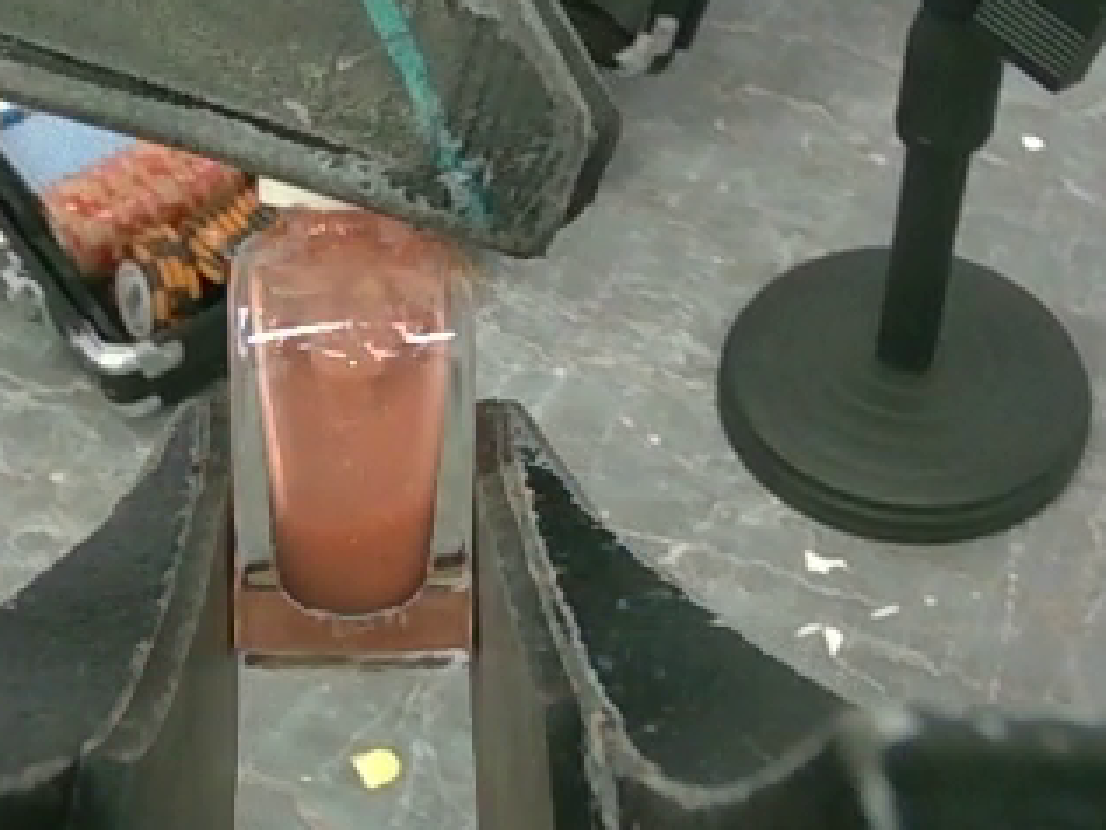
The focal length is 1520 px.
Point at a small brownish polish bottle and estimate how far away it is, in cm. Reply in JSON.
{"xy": [351, 288], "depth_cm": 12.2}
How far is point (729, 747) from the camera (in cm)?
7.2
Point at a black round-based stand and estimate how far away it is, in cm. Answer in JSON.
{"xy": [918, 457], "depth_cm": 43.6}
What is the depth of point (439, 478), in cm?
12.2
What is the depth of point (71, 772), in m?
0.065
